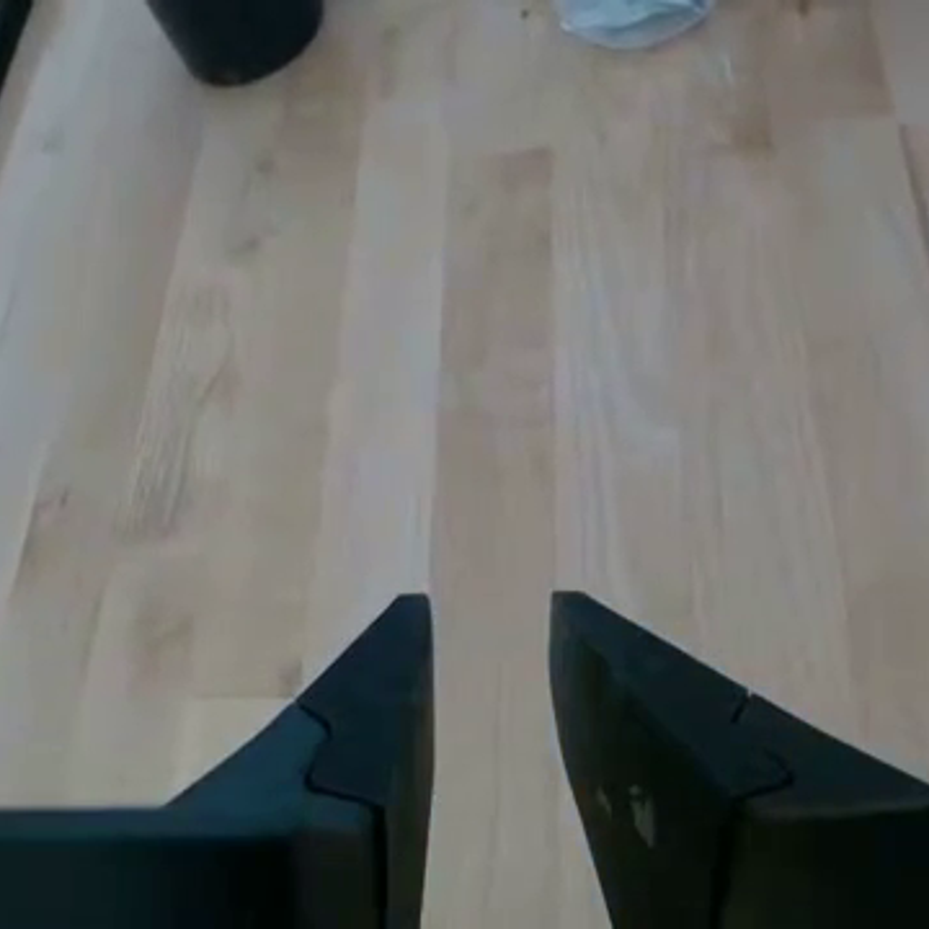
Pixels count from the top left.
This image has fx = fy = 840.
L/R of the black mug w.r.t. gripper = left
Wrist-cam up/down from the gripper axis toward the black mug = up
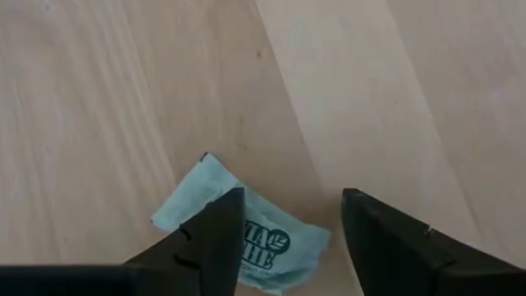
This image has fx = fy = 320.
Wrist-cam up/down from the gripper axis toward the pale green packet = down
